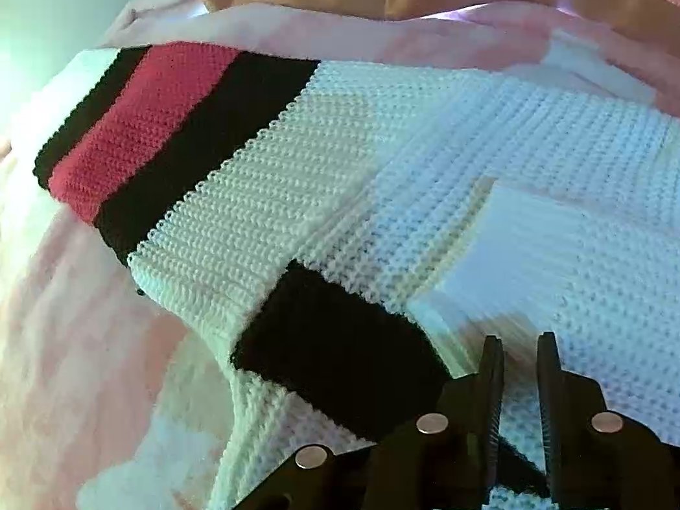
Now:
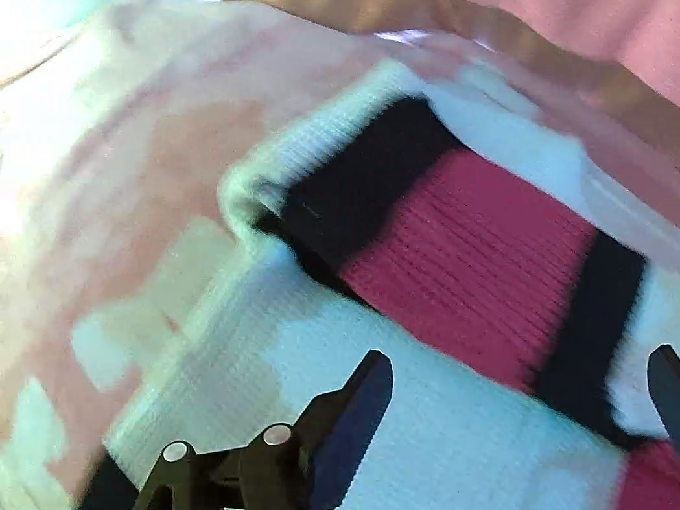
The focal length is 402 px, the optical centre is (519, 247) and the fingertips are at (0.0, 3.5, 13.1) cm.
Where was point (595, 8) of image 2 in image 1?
out of view
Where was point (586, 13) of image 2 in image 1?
out of view
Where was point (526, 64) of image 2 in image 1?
[628, 32]
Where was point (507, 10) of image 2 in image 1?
out of view
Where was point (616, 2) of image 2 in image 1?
out of view
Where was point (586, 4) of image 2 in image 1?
out of view
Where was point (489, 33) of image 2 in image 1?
out of view
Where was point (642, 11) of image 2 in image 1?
out of view
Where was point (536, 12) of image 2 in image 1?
out of view
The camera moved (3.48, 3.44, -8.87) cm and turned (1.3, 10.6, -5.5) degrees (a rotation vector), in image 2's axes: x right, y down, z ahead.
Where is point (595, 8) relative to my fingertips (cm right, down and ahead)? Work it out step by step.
Same point in image 1: out of view, so can't triangulate
Depth ~ 26.4 cm
Right of the camera ~ 5.8 cm
Down from the camera ~ -18.3 cm
Offset = (right, down, depth) - fingertips = (5.8, -18.3, 26.4) - (0.0, 3.5, 13.1) = (5.8, -21.8, 13.3) cm
Would the fingertips close on that exact spot? no
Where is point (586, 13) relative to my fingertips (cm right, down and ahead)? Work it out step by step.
Same point in image 1: out of view, so can't triangulate
Depth ~ 26.9 cm
Right of the camera ~ 5.2 cm
Down from the camera ~ -18.1 cm
Offset = (right, down, depth) - fingertips = (5.2, -18.1, 26.9) - (0.0, 3.5, 13.1) = (5.2, -21.6, 13.8) cm
Would the fingertips close on that exact spot? no
